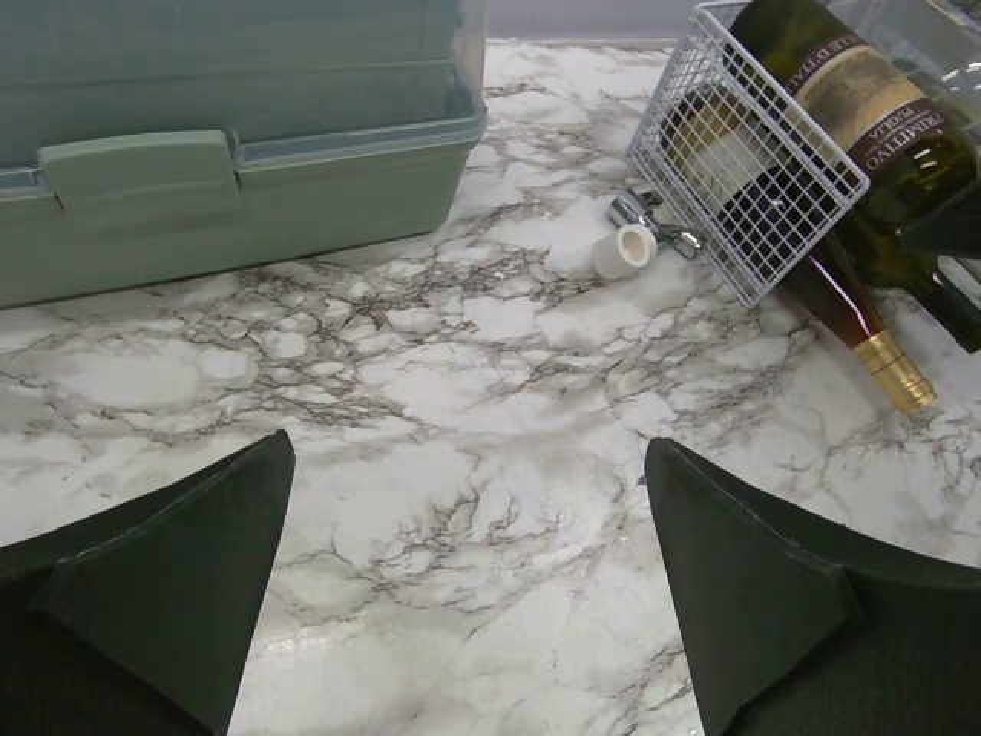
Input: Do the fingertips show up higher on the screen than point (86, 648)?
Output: Yes.
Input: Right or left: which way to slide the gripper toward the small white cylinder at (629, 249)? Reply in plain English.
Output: Right.
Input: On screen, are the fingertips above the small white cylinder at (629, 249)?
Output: No.
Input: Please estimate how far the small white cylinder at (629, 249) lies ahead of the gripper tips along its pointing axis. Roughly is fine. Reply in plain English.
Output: About 302 mm.
